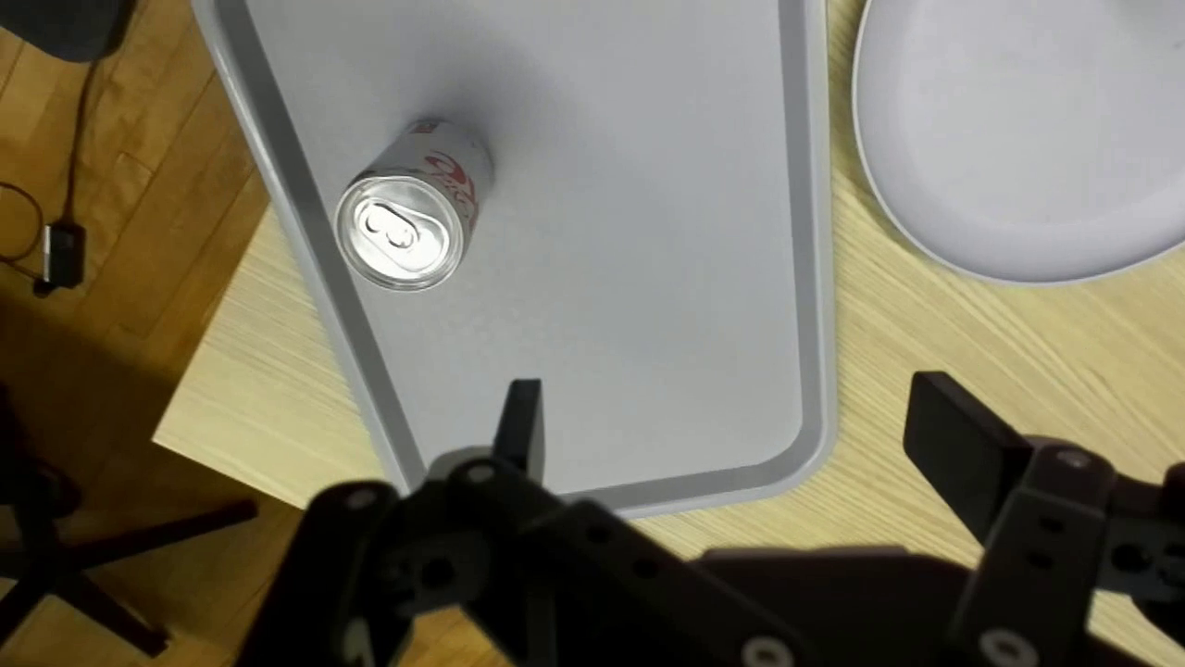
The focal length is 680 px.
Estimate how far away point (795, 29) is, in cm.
34.2
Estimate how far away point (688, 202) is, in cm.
39.2
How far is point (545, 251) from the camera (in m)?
0.405
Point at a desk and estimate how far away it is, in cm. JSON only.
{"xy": [258, 342], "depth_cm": 43.2}
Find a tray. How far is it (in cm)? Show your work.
Position in the image: (639, 279)
Endpoints: (296, 258), (831, 258)
Apparent size = 831 − 296 = 535 px
Physical size ≈ 30.9 cm
Distance from the camera = focal length × physical size / apparent size = 680 × 30.9 / 535 = 39.3 cm
